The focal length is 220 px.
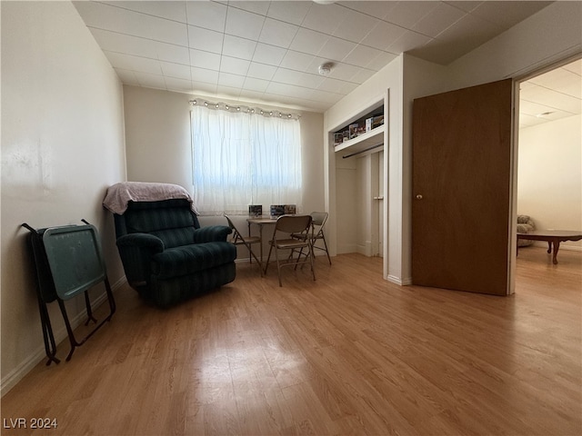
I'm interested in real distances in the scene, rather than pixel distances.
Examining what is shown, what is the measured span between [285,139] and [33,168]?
9.49 feet

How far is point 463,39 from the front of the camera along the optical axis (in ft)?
7.11

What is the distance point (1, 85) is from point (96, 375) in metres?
1.53

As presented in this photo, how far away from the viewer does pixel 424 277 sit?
244cm

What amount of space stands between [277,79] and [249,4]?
1090mm

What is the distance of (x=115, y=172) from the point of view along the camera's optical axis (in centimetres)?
256

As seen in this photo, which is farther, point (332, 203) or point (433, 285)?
point (332, 203)

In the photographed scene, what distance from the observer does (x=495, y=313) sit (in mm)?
1794

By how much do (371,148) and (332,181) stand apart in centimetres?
81

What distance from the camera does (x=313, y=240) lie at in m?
3.29

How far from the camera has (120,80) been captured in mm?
2793

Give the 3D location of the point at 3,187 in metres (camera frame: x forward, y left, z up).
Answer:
(1.09, 1.40, 0.15)

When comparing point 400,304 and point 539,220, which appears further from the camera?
point 539,220

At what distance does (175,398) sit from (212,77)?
10.2 feet

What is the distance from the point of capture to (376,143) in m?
3.53

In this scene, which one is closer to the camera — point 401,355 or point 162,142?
point 401,355

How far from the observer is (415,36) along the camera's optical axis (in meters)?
2.12

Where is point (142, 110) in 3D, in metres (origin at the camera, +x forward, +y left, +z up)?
(2.98, 1.97, 1.43)

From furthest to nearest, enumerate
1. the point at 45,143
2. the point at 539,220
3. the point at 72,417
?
the point at 539,220
the point at 45,143
the point at 72,417

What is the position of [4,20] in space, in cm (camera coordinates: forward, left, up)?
(113, 144, 99)

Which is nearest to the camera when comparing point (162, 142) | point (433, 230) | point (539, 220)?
point (433, 230)

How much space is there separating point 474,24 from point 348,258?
3.06 metres

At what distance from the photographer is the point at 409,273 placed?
2502 mm
